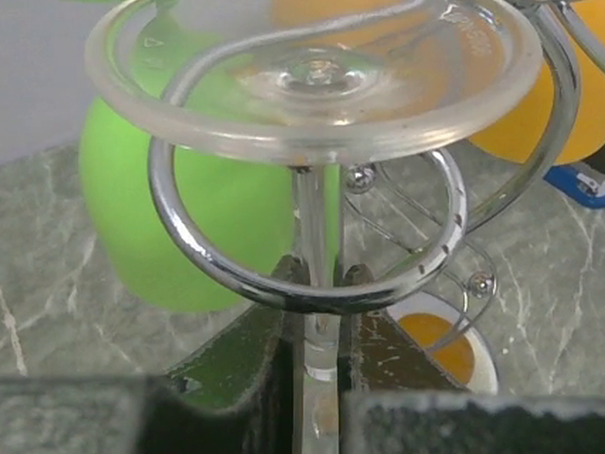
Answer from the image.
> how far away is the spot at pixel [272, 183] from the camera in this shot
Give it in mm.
about 218 millimeters
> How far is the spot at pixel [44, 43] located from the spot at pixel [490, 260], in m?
about 0.380 meters
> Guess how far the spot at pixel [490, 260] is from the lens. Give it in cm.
about 47.2 centimeters
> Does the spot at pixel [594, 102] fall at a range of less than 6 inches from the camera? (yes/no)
no
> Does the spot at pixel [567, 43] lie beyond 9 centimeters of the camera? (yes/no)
yes
